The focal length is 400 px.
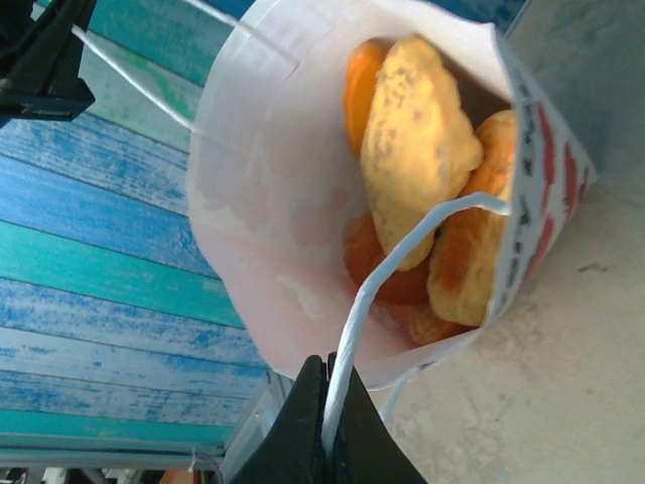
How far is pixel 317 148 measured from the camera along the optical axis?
0.308 metres

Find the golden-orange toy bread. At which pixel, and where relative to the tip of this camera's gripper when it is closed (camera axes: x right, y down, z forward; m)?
(418, 141), offset (0.054, -0.090, 0.134)

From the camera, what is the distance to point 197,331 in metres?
0.629

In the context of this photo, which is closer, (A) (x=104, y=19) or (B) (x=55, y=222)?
(A) (x=104, y=19)

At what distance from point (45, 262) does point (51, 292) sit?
0.049 meters

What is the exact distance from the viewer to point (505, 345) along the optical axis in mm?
360

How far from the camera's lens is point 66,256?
503 millimetres

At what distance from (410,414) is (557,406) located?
0.520 feet

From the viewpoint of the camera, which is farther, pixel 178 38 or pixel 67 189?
pixel 67 189

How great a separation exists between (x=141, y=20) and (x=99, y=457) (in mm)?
664

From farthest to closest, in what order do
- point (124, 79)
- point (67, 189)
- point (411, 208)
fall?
point (67, 189)
point (124, 79)
point (411, 208)

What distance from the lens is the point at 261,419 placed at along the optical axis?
69.0 centimetres

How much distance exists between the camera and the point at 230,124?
268 millimetres

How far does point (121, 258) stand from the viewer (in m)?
0.529

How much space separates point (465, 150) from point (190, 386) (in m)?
0.640

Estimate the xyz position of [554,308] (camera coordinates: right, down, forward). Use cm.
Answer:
(19.7, 5.8, 33.2)

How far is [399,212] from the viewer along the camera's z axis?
0.837 feet

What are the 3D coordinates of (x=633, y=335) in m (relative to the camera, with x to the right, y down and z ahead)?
(0.224, 0.069, 0.281)
